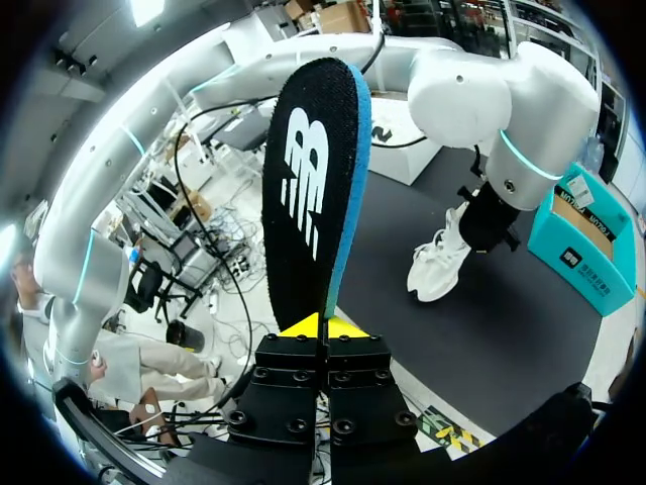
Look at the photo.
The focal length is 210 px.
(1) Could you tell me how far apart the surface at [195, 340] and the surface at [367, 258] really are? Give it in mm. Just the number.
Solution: 1660
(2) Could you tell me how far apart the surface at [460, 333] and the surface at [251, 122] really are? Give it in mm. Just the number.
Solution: 2057
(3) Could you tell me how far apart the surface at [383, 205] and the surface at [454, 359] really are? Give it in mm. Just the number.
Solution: 458
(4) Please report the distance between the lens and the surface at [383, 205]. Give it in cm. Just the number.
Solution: 61.4
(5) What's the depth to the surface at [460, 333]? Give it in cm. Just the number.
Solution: 35.2
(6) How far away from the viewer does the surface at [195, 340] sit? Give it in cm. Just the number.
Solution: 139.2
